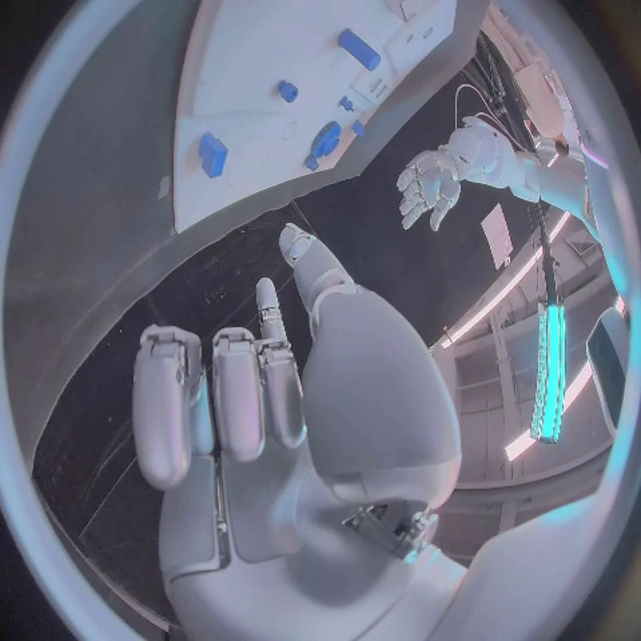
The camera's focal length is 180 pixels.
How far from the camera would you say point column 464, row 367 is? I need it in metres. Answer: ~2.492 m
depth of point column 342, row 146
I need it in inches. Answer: ~13.1 in
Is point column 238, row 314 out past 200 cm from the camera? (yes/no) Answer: No
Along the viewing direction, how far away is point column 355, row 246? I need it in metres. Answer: ~1.069 m
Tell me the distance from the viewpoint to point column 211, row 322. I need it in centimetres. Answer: ~65.4 cm
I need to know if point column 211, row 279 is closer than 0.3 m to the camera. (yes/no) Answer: No
